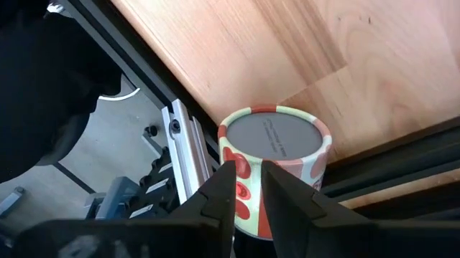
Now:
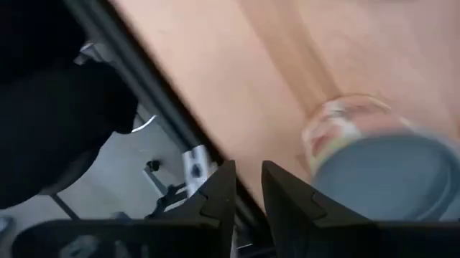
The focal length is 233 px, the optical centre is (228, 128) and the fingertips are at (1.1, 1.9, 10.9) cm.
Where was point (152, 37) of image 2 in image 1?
out of view
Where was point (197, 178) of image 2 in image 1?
[177, 133]
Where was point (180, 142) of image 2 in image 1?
[159, 101]
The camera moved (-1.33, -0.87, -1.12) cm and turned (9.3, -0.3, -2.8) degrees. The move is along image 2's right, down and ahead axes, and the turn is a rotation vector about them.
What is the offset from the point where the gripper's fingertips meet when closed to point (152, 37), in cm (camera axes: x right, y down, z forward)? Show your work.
Match in image 1: out of view, so can't triangulate
Depth by eye ~ 15.9 cm
Right of the camera = (x - centre x) * depth / focal length = (152 - 228) * 15.9 / 233 = -5.2 cm
Down from the camera = (y - centre y) * depth / focal length = (37 - 128) * 15.9 / 233 = -6.2 cm
From the fingertips = (right, down, depth) - fingertips = (-5.2, -6.2, 15.9) - (1.1, 1.9, 10.9) = (-6.3, -8.1, 5.0) cm
Would closing now pinch that exact spot? no
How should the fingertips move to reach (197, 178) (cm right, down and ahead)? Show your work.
Match in image 1: (177, 133)
Lens distortion: small
Corrected for the turn = (177, 133) rotated by (-9.3, 0.3, 2.8) degrees = (176, 169)
Shift in x = 176 - 197 = -21 px
Pixels from centre = 176 - 228 = -52 px
Depth = (focal length * move right - pixels from centre * move ahead) / shift = (233 * (-1.33) - (-52) * (-1.12)) / (-21) = (-309.89 - 58.24) / (-21) = -368.13 / (-21) = 17.5 cm
Right of the camera = (x - centre x) * depth / focal length = (197 - 228) * 17.5 / 233 = -2.3 cm
Down from the camera = (y - centre y) * depth / focal length = (178 - 128) * 17.5 / 233 = 3.8 cm
From the fingertips = (right, down, depth) - fingertips = (-2.3, 3.8, 17.5) - (1.1, 1.9, 10.9) = (-3.4, 1.9, 6.6) cm
Would closing now pinch that exact spot? no
